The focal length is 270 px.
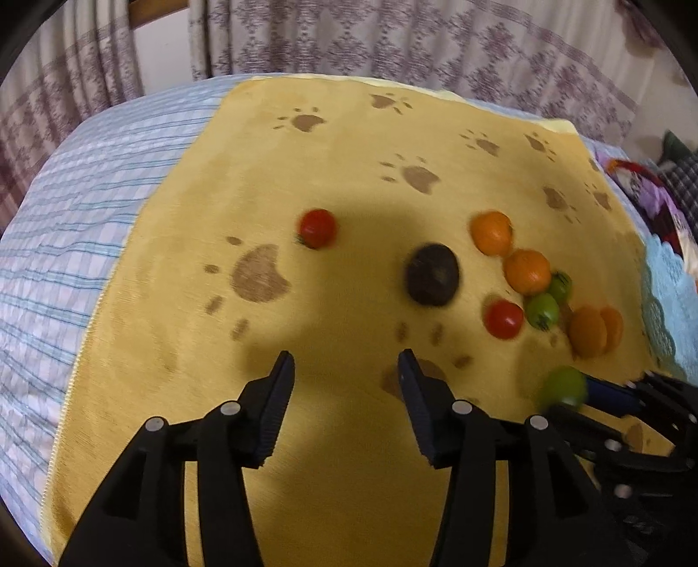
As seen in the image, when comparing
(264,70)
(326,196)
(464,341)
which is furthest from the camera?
(264,70)

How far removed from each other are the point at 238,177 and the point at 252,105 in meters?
0.171

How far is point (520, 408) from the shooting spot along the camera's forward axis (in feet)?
0.444

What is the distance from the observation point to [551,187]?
257 millimetres

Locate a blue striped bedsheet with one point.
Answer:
(74, 244)

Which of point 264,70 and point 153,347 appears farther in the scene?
point 264,70

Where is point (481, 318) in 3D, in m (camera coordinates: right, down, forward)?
(0.092, 0.021, 0.166)

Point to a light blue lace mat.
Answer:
(666,296)

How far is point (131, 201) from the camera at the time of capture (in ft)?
0.663

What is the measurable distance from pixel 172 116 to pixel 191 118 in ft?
0.166

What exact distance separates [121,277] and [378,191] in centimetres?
22.1

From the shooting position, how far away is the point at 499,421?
0.071 meters

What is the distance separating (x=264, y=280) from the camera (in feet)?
0.532

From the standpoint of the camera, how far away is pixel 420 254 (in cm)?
15.9

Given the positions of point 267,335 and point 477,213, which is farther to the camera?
point 477,213

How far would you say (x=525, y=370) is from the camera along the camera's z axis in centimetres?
14.9

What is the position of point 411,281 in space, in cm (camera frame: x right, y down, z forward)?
(4.0, -0.4, 15.9)

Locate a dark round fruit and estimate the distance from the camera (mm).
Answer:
(432, 274), 155 mm

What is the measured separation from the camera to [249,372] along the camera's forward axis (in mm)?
135

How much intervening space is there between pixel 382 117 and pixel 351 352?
0.292 m
